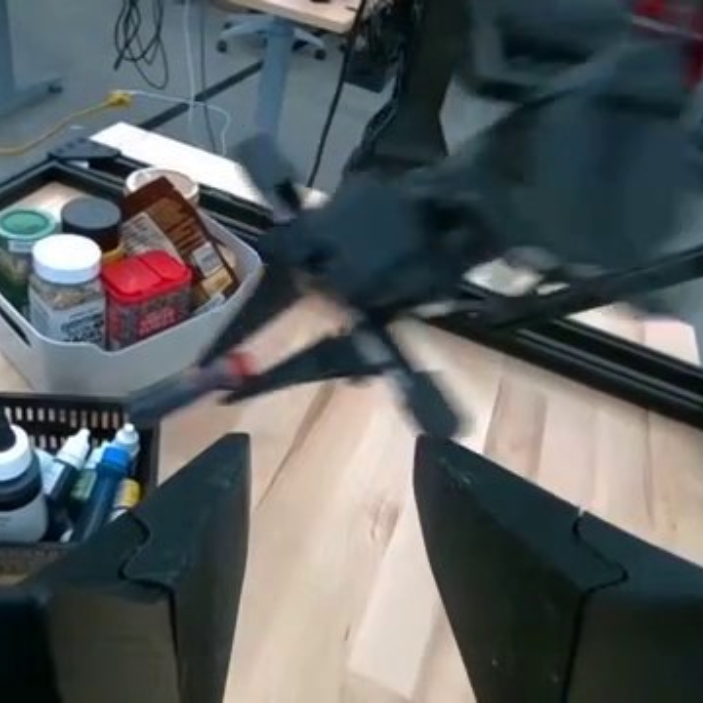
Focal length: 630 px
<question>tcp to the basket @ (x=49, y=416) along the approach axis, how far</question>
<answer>The basket @ (x=49, y=416): 0.285 metres.</answer>
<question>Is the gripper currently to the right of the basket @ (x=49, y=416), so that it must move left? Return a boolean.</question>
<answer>True</answer>
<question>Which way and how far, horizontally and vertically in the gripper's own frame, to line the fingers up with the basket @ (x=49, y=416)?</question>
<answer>It's 0.164 metres left and 0.126 metres down in the gripper's frame.</answer>
